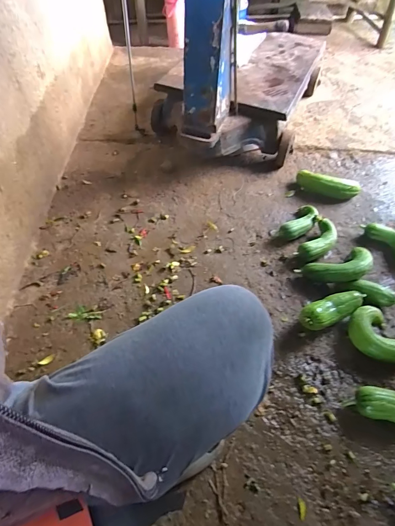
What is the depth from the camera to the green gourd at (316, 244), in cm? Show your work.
Opposite edges: (332, 222), (301, 262)
True size across the line of sight ≈ 14.9 cm
Apparent size = √((332 - 301)² + (262 - 222)²) = 51 px
Focal length ≈ 330 px
Distance from the camera = focal length · true size / apparent size = 330 · 14.9 / 51 = 96.4 cm
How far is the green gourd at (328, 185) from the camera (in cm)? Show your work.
Opposite edges: (295, 178), (359, 192)
True size across the line of sight ≈ 22.3 cm
Apparent size = √((359 - 295)² + (192 - 178)²) = 66 px
Distance from the camera = focal length · true size / apparent size = 330 · 22.3 / 66 = 111.5 cm
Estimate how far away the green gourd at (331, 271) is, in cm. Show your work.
Opposite edges: (303, 276), (371, 252)
True size across the line of sight ≈ 19.7 cm
Apparent size = √((371 - 303)² + (276 - 252)²) = 72 px
Distance from the camera = focal length · true size / apparent size = 330 · 19.7 / 72 = 90.3 cm
